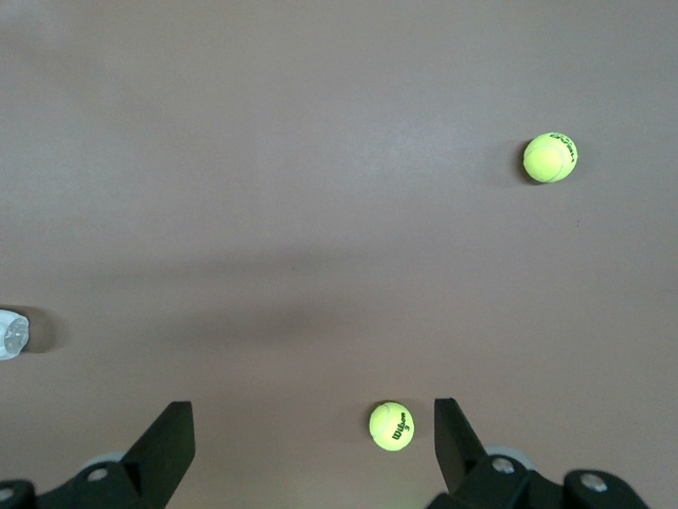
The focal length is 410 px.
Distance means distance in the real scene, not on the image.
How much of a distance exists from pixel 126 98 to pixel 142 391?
0.458m

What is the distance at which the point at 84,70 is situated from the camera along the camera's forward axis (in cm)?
58.4

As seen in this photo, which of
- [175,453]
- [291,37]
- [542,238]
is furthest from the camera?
[542,238]

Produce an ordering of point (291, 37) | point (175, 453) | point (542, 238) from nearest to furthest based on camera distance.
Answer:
point (175, 453), point (291, 37), point (542, 238)

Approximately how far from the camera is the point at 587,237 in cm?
60.7

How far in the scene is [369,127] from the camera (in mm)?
589

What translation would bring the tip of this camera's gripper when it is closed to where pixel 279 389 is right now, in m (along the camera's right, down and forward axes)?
(-0.090, 0.155, 0.495)

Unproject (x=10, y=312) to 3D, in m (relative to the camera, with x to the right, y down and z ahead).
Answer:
(-0.510, 0.086, 0.625)

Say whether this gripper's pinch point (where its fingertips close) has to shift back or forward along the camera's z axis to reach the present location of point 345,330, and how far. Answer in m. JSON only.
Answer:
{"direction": "forward", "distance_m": 0.476}

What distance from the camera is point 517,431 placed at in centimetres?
66.1

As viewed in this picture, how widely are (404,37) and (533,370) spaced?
0.536 meters

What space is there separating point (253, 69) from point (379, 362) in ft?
1.558

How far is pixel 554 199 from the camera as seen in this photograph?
599mm

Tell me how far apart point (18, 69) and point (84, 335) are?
405 mm

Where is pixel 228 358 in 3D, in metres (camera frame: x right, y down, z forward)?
(-0.181, 0.164, 0.652)

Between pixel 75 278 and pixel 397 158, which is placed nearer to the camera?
pixel 397 158

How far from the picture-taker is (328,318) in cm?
63.8

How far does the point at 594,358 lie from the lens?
0.638 meters

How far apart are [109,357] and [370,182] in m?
0.501

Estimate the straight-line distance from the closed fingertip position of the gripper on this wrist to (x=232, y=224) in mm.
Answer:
491

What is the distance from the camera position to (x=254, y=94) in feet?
1.919

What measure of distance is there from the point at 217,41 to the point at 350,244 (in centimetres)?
34.4

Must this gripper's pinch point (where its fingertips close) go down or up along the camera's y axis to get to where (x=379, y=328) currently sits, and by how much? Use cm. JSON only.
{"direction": "down", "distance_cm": 5.2}

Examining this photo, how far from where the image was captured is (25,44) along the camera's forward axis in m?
0.579

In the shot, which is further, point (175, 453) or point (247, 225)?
point (247, 225)

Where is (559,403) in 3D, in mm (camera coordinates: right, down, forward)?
(350, 236, 652)
